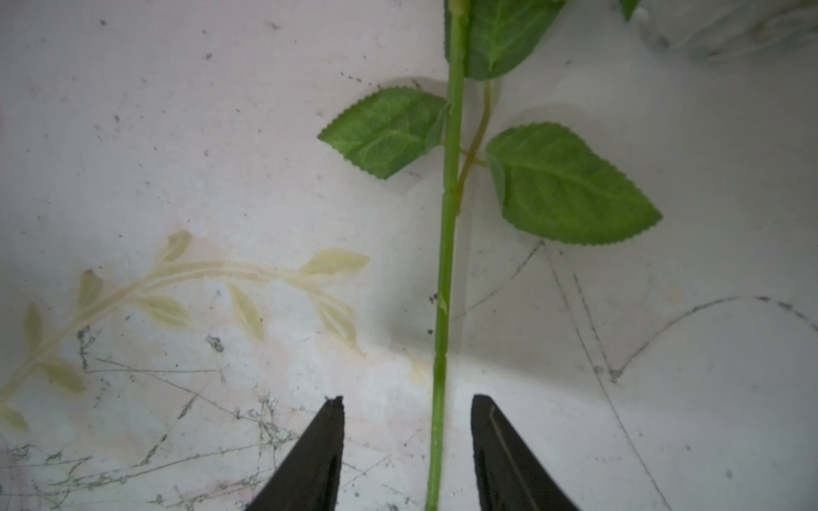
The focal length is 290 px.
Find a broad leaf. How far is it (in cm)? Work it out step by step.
Pixel: (566, 197)
Edges: (531, 233), (596, 155)
Apparent size = √((596 − 531)² + (233 − 155)²) = 102 px
True size ≈ 3.0 cm
Distance from the camera = focal length × true size / apparent size = 290 × 3.0 / 102 = 8.5 cm
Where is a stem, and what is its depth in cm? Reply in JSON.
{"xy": [450, 182], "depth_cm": 10.3}
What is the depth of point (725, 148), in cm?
9.2
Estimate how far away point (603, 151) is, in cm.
9.7
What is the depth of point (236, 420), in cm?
13.8
